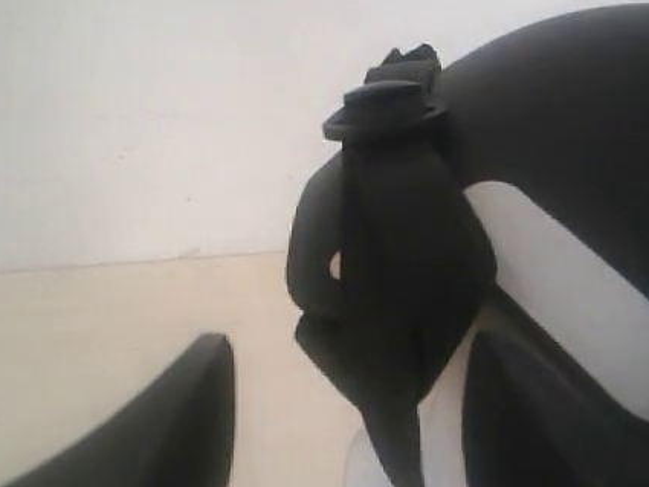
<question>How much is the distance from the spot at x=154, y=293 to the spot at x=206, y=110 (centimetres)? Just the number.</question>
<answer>17.2</answer>
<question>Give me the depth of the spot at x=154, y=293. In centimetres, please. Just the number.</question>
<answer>68.4</answer>
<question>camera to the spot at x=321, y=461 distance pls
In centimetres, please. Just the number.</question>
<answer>55.9</answer>
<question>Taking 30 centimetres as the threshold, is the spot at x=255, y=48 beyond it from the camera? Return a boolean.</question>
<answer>True</answer>
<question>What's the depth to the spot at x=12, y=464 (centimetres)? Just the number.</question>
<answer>50.1</answer>
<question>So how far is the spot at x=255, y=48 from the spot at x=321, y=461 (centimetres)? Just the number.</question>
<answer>33.2</answer>
